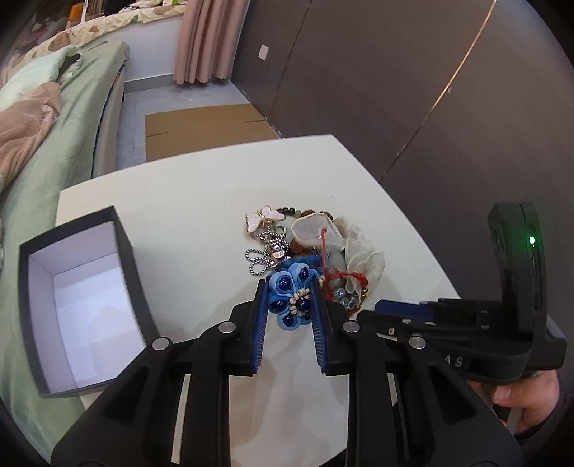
How far is it from the surface at (268, 231) over to the surface at (235, 103)?
1) 1339 millimeters 2) 3056 millimeters 3) 4617 millimeters 4) 2023 millimeters
-> 1) 1339 millimeters
I need to know: is the surface at (281, 79) nearer the camera than the surface at (397, 331) is?
1) No 2) Yes
-> 1) No
Could you work out the distance between the surface at (281, 79) and the surface at (173, 200)?
1) 1069 millimeters 2) 1959 millimeters
-> 1) 1069 millimeters
i need the depth for the surface at (266, 84)
1) 2028 millimeters 2) 1079 millimeters
-> 2) 1079 millimeters
Need the farther of the surface at (235, 103) and the surface at (173, 200) from the camera.
1) the surface at (235, 103) 2) the surface at (173, 200)
-> 1) the surface at (235, 103)
